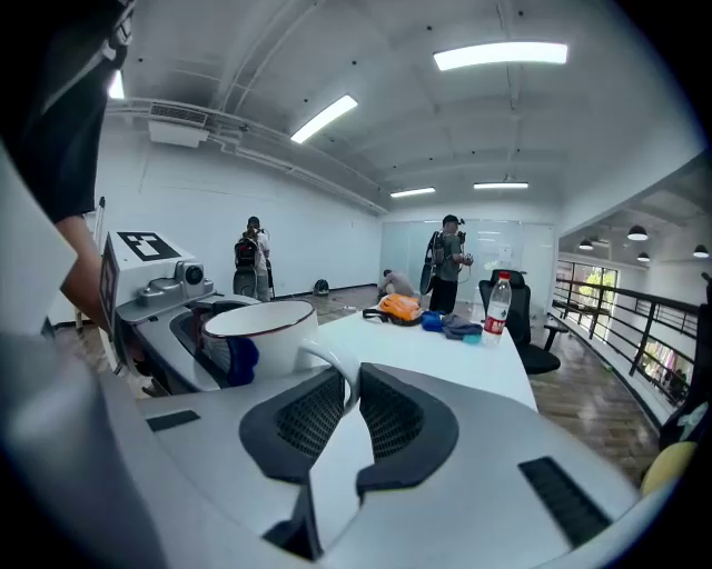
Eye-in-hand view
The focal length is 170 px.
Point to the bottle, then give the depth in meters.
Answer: (497, 307), 0.42 meters
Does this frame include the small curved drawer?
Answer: no
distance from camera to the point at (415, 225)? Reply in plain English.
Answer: About 5.42 meters.
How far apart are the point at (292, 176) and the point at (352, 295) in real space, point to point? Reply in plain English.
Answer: Looks like 3.55 meters.
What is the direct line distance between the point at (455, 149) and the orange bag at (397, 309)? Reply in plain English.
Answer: It's about 4.77 meters.
